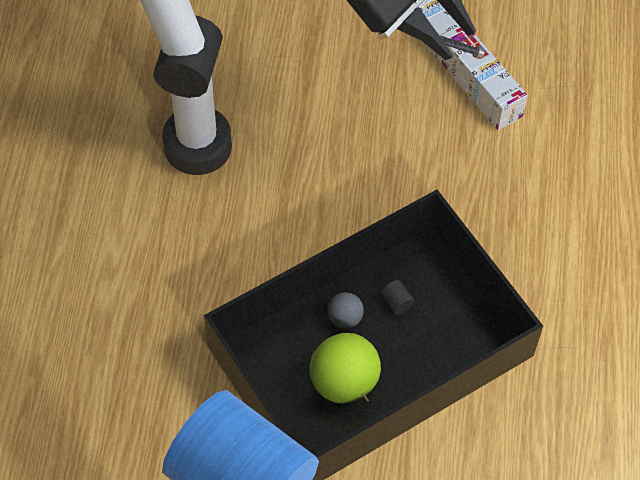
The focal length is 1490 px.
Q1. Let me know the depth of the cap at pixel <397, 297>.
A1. ~164cm

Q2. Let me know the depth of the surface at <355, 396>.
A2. ~157cm

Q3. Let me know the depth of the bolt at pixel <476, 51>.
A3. ~150cm

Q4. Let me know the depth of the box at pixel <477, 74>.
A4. ~177cm

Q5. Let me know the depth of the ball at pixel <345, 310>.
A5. ~162cm

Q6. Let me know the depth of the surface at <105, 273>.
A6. ~169cm

